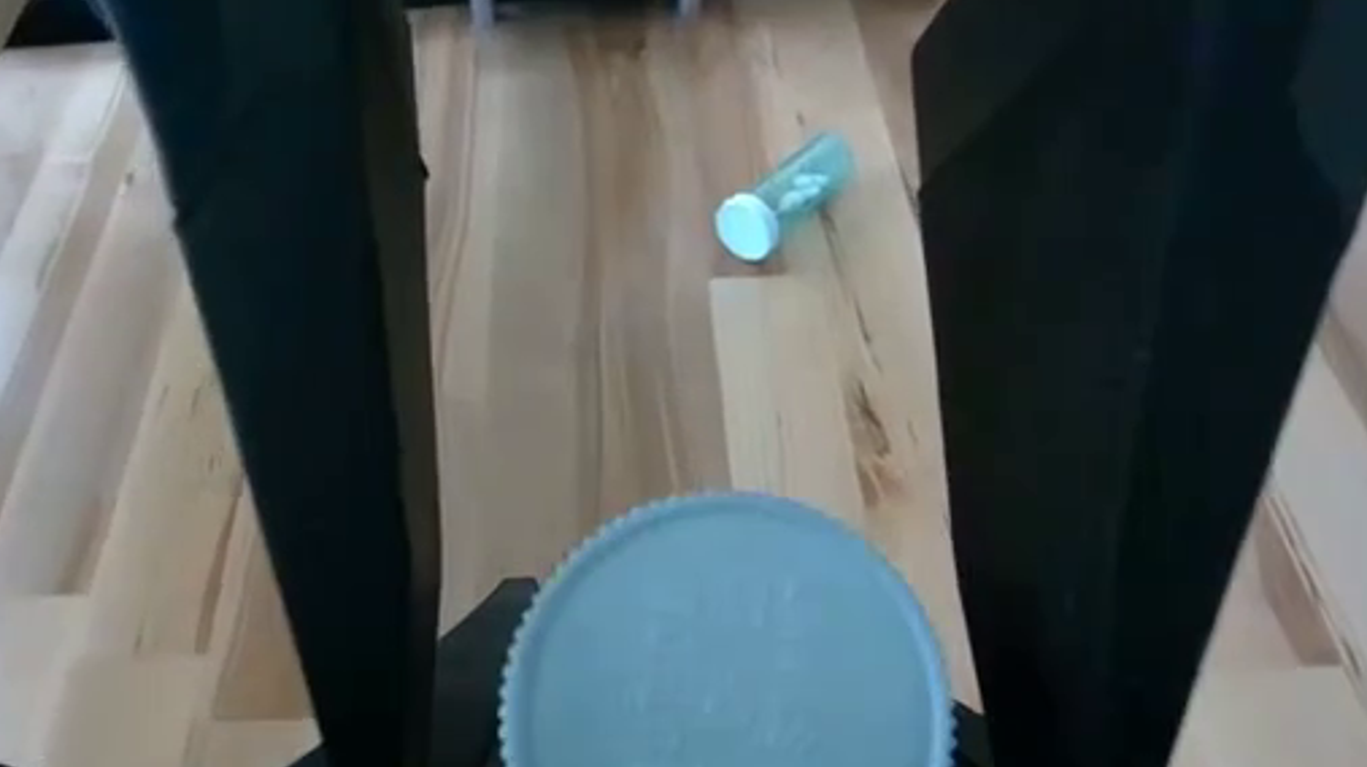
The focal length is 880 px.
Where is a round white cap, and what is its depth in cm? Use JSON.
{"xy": [744, 220], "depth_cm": 33.7}
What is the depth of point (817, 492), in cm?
29.5
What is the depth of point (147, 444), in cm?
32.3
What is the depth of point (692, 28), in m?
0.428
